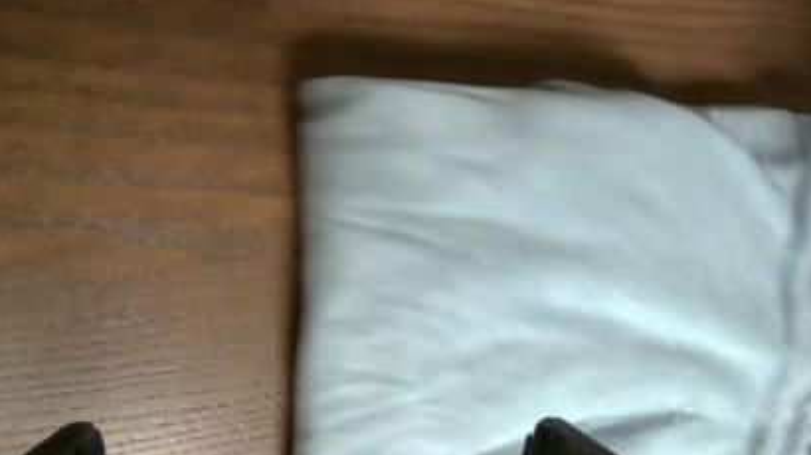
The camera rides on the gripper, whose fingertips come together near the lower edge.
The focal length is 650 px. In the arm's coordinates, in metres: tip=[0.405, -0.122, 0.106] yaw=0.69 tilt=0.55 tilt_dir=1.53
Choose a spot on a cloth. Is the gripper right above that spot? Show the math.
Cloth: at (618, 262)
Where the gripper would land: (175, 313)
Offset right in the picture ≈ 0.173 m
Offset up in the picture ≈ 0.010 m
Picture right, in the arm's axes = (cos(yaw), sin(yaw)) = (cos(0.69), sin(0.69)) = (0.771, 0.637)
Picture up, in the arm's axes = (-sin(yaw), cos(yaw)) = (-0.637, 0.771)
Move = offset right × picture right + offset up × picture up = 0.173 × (0.771, 0.637) + 0.010 × (-0.637, 0.771) = (0.127, 0.118) m
New position = tip + move = (0.405, -0.122) + (0.127, 0.118) = (0.532, -0.004) m
Length of the move = √(0.127² + 0.118²) = 0.173 m
Lined up (within 0.02 m)? 0.173 ≥ 0.02, so no
